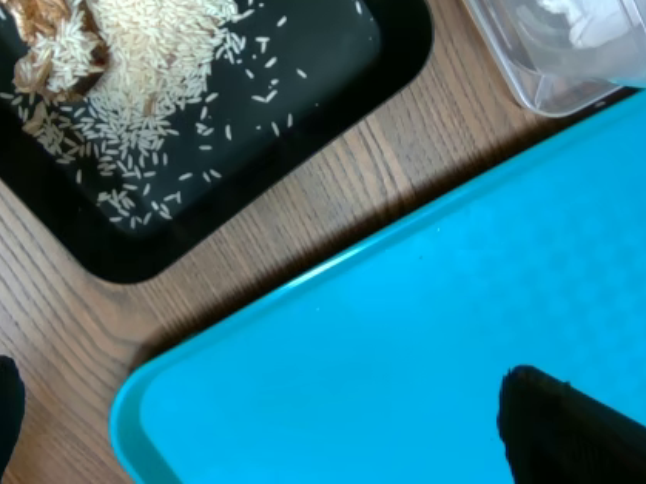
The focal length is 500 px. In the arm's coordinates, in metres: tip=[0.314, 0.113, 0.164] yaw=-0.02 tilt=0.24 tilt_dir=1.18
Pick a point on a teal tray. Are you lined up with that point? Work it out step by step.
Teal tray: at (572, 268)
Going straight down, the gripper lands at: (235, 203)
Error right in the image ≈ 0.191 m
Error up in the image ≈ -0.042 m
Image right, in the arm's axes = (cos(yaw), sin(yaw)) = (cos(-0.02), sin(-0.02)) = (1.000, -0.020)
Image up, in the arm's axes = (-sin(yaw), cos(yaw)) = (0.020, 1.000)
Move = error right × image right + error up × image up = 0.191 × (1.000, -0.020) + (-0.042) × (0.020, 1.000) = (0.190, -0.046) m
New position = tip + move = (0.314, 0.113) + (0.190, -0.046) = (0.504, 0.067) m
Distance to move = √(0.190² + (-0.046)²) = 0.195 m
Lined up (within 0.02 m)? 0.195 ≥ 0.02, so no
